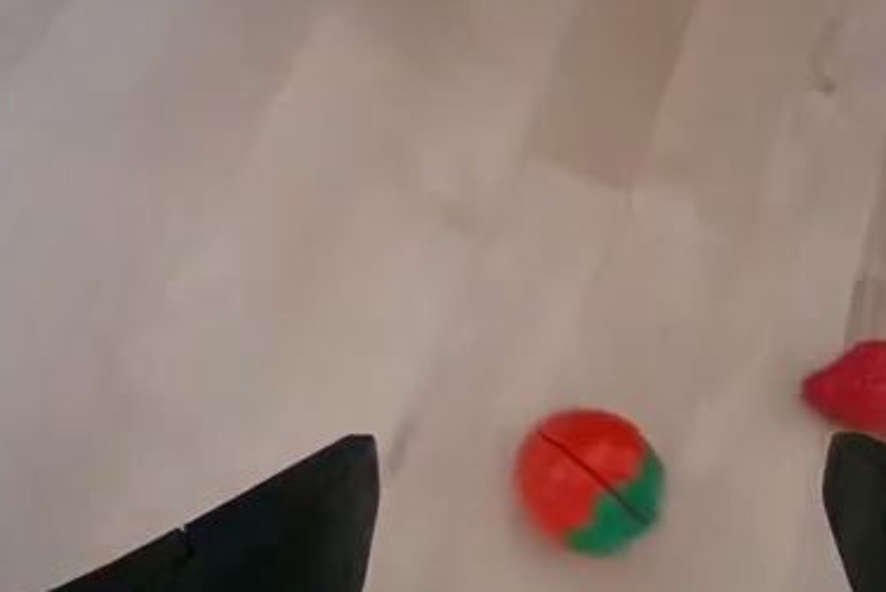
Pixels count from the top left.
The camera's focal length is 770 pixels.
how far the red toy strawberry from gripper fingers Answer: About 17.7 cm.
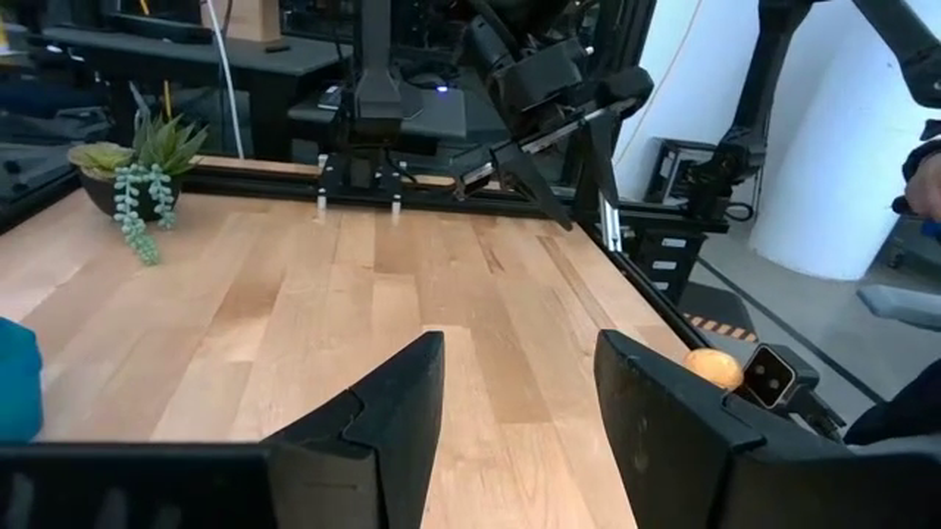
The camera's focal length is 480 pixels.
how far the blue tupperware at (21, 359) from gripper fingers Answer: About 31.5 cm.
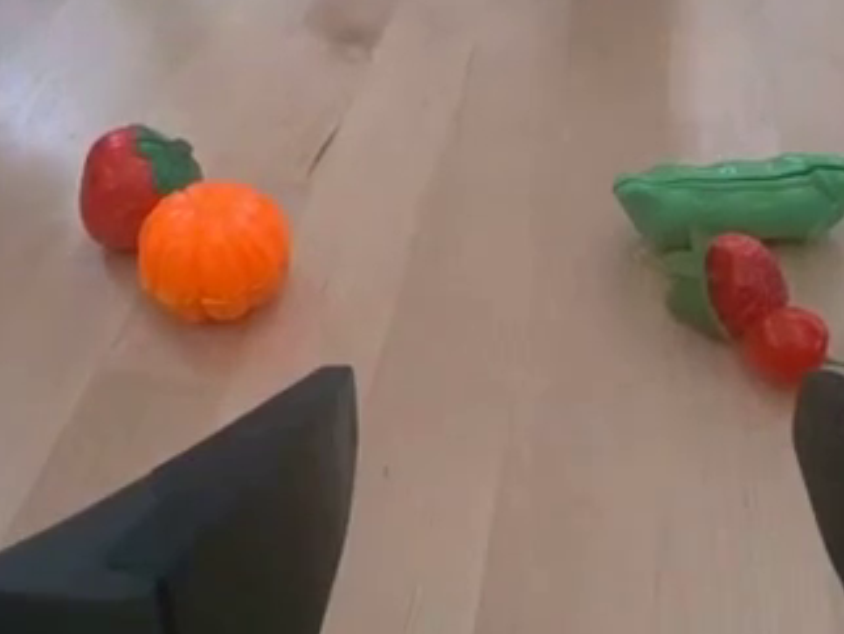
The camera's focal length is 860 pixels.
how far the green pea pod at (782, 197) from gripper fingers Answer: About 22.4 cm.
